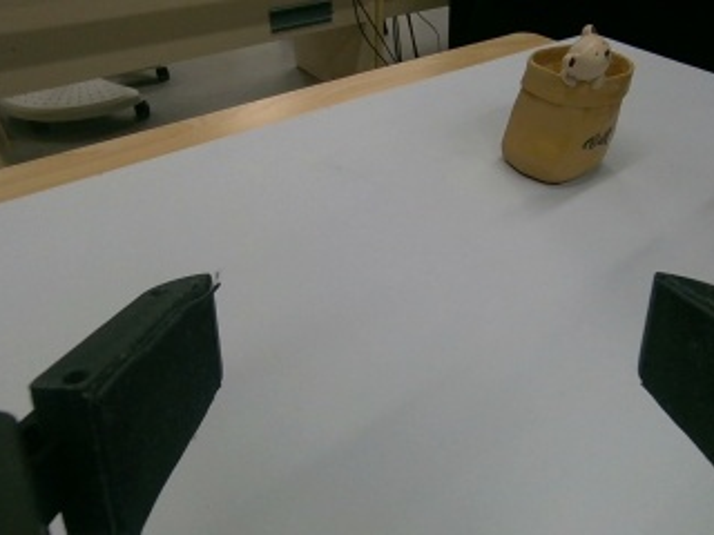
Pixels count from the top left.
How far is the pouch at (565, 112) located from the point at (291, 63)? 203.2cm.
In this picture, how far from the camera is the point at (576, 179)? 35.7cm.
Order the point at (462, 297) and the pouch at (565, 112) by distance to the camera: which is closest? The point at (462, 297).
Which is closer: the point at (326, 99), the point at (61, 36)? The point at (326, 99).
Find the distance between the point at (291, 63) and the camera. 214.0cm.
